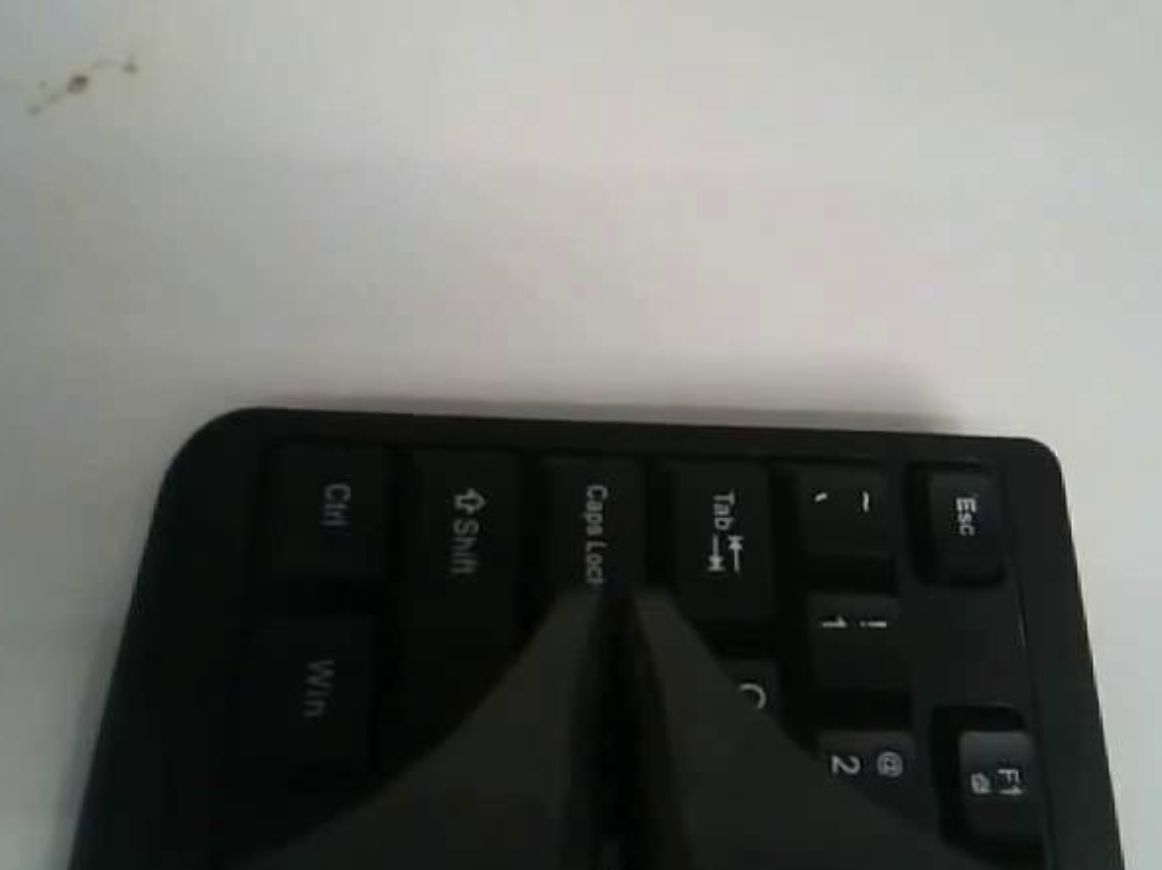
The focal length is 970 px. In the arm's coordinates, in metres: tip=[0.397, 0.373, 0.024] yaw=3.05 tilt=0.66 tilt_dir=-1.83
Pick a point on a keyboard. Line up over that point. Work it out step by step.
Keyboard: at (351, 571)
Spot straight below the gripper: (578, 707)
Gap right in the picture ≈ -0.035 m
Gap up in the picture ≈ 0.018 m
Picture right, in the arm's axes = (cos(yaw), sin(yaw)) = (cos(3.05), sin(3.05)) = (-0.996, 0.091)
Picture up, in the arm's axes = (-sin(yaw), cos(yaw)) = (-0.091, -0.996)
Move = gap right × picture right + gap up × picture up = -0.035 × (-0.996, 0.091) + 0.018 × (-0.091, -0.996) = (0.033, -0.021) m
New position = tip + move = (0.397, 0.373) + (0.033, -0.021) = (0.430, 0.352) m
Length of the move = √(0.033² + (-0.021)²) = 0.039 m
Lined up to begin with (within 0.02 m)? 0.039 ≥ 0.02, so no
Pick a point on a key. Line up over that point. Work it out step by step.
Key: at (723, 546)
Spot straight below the gripper: (578, 707)
Gap right in the picture ≈ 0.018 m
Gap up in the picture ≈ 0.023 m
Picture right, in the arm's axes = (cos(yaw), sin(yaw)) = (cos(3.05), sin(3.05)) = (-0.996, 0.091)
Picture up, in the arm's axes = (-sin(yaw), cos(yaw)) = (-0.091, -0.996)
Move = gap right × picture right + gap up × picture up = 0.018 × (-0.996, 0.091) + 0.023 × (-0.091, -0.996) = (-0.020, -0.021) m
New position = tip + move = (0.397, 0.373) + (-0.020, -0.021) = (0.377, 0.352) m
Length of the move = √((-0.020)² + (-0.021)²) = 0.029 m
Lined up to begin with (within 0.02 m)? 0.029 ≥ 0.02, so no
